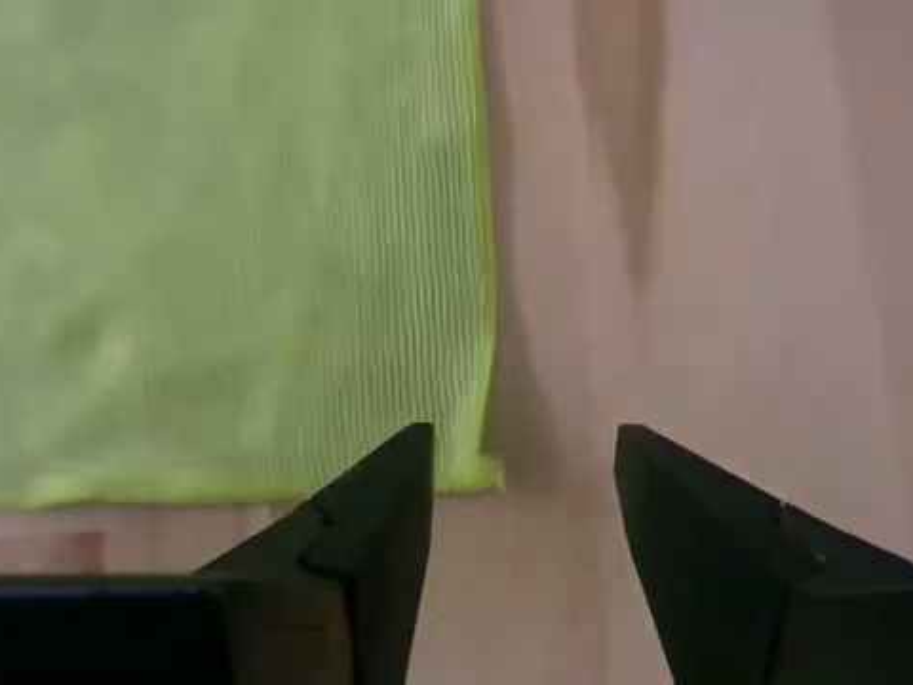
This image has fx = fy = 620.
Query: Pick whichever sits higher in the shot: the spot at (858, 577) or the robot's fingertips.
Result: The robot's fingertips
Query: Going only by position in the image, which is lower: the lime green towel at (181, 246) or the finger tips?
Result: The finger tips
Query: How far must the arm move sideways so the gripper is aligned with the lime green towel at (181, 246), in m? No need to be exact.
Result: Left 0.10 m
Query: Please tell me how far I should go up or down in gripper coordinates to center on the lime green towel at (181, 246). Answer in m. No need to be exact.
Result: Up 0.02 m
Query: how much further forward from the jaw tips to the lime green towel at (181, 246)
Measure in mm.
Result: 79 mm
